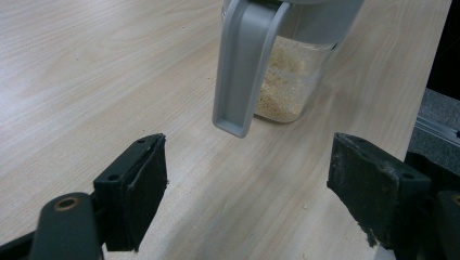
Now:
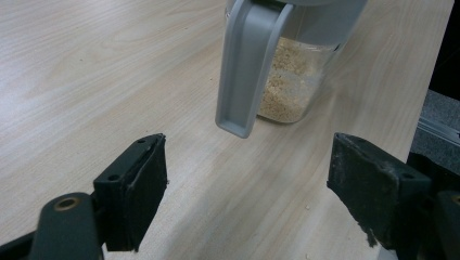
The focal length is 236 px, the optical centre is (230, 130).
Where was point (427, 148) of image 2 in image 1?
[425, 148]
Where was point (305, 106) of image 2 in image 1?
[303, 105]
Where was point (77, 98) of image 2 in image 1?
[73, 97]
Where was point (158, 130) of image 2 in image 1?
[156, 130]
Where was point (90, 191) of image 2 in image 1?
[89, 191]
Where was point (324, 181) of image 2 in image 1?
[324, 181]
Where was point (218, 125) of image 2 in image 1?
[215, 124]
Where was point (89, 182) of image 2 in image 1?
[85, 182]
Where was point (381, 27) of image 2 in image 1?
[379, 26]
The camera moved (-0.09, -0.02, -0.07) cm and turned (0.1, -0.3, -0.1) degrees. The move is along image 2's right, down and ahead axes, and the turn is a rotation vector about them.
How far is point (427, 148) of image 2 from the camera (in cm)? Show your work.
In image 1: (425, 148)
Lens distortion: small
With the camera's turn undone = (425, 148) rotated by (-0.1, 0.3, 0.1) degrees = (427, 149)
Parallax in y = 149 − 148 = 1 px, too small to triangulate
Estimated depth ≈ 107.4 cm
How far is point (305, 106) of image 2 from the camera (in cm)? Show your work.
In image 1: (303, 105)
Lens distortion: small
With the camera's turn undone = (303, 105) rotated by (-0.1, 0.3, 0.1) degrees = (304, 106)
Parallax in x = 304 − 305 = -1 px, too small to triangulate
Estimated depth ≈ 16.3 cm
